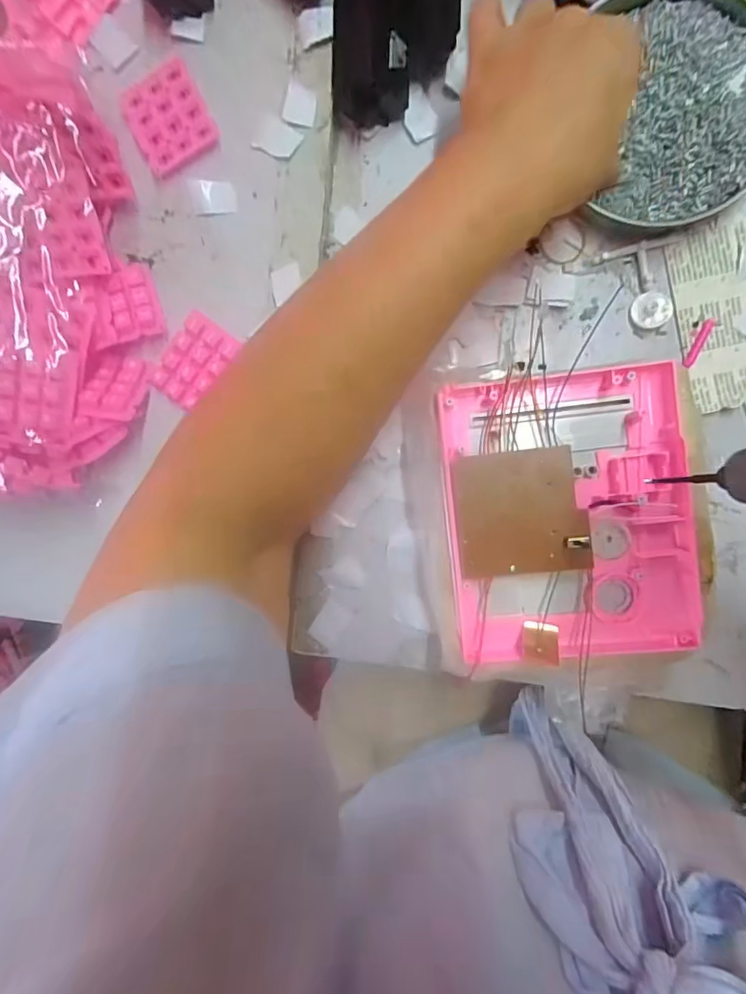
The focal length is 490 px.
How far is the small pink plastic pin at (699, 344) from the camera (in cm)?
30.6
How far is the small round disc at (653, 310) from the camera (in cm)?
30.8
